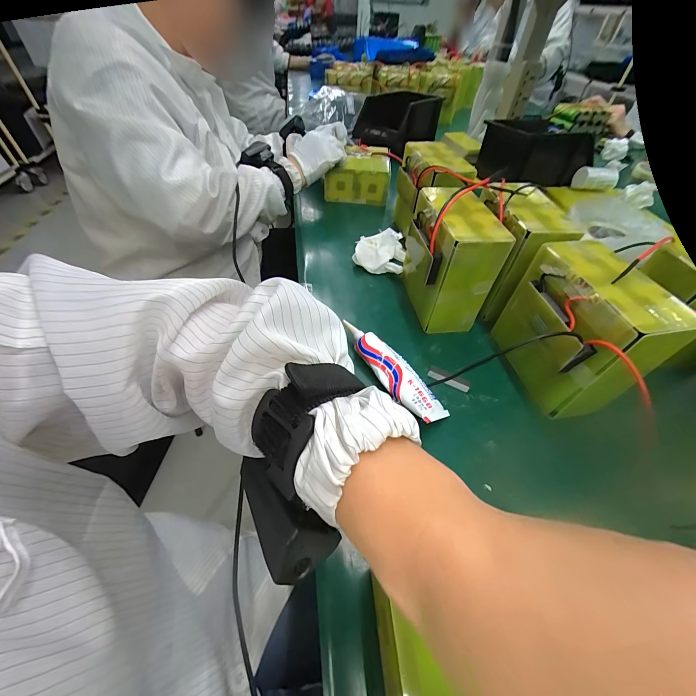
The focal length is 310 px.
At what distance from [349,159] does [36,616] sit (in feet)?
2.68

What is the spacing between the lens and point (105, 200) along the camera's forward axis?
52.3 centimetres

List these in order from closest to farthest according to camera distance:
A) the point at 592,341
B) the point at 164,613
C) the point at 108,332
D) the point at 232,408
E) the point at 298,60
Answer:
the point at 232,408 → the point at 108,332 → the point at 164,613 → the point at 592,341 → the point at 298,60

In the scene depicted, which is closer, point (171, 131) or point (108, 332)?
point (108, 332)

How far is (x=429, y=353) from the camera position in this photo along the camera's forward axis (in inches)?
16.90

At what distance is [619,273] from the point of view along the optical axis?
0.986 ft

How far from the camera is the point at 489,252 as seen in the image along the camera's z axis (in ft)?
1.16

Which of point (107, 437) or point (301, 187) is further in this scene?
point (301, 187)

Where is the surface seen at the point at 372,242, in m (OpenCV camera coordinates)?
(0.042, -0.183, 0.533)

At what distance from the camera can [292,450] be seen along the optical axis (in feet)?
0.44

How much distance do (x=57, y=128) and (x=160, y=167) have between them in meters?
0.18

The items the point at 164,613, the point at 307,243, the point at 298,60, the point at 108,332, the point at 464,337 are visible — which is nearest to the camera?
the point at 108,332

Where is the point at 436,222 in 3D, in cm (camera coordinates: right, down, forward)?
(10.9, -15.4, 37.8)

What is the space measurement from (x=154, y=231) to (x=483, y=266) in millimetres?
531

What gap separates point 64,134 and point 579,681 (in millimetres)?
747

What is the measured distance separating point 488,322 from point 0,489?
520 millimetres

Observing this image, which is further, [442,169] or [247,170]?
[247,170]

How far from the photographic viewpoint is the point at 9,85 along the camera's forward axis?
171.2 centimetres

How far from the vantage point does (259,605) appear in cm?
35.6

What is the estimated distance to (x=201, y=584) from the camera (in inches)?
14.03

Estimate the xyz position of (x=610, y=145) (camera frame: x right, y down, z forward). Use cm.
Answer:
(81.1, -62.5, 95.0)

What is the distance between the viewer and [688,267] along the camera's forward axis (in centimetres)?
33.2

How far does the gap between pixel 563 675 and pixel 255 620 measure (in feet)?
1.30
